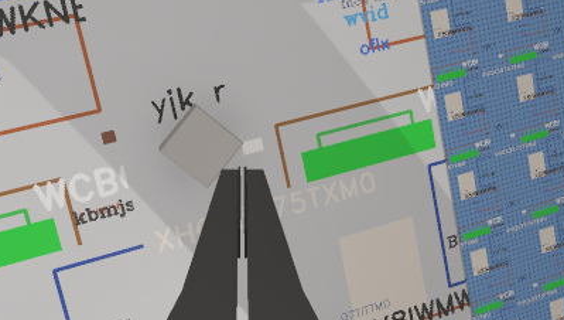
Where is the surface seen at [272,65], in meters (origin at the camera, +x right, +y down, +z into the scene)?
(-0.004, -0.040, 0.209)

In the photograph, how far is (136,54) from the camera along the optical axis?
0.636 ft

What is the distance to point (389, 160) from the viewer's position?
9.11 inches

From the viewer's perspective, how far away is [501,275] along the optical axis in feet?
4.161

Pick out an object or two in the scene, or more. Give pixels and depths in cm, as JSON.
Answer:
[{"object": "block", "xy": [200, 145], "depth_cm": 19.4}]

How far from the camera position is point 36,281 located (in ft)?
0.658

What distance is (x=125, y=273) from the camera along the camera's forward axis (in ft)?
0.687

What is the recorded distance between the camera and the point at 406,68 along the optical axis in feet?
0.739

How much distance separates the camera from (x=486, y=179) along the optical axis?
121.1cm

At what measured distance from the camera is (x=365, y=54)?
21.9 centimetres
